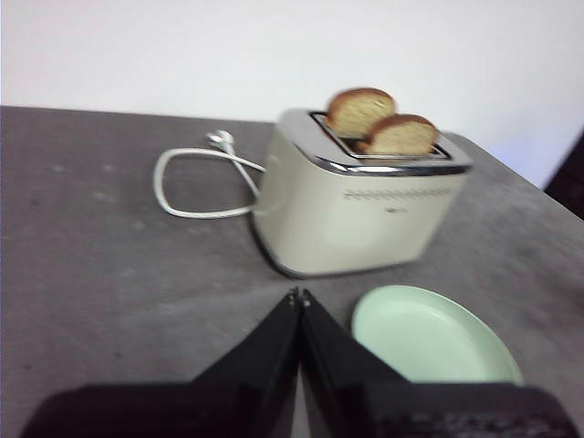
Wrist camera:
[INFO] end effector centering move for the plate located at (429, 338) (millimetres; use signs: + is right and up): [+160, -243]
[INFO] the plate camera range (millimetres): 508
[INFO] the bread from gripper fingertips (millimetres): 374
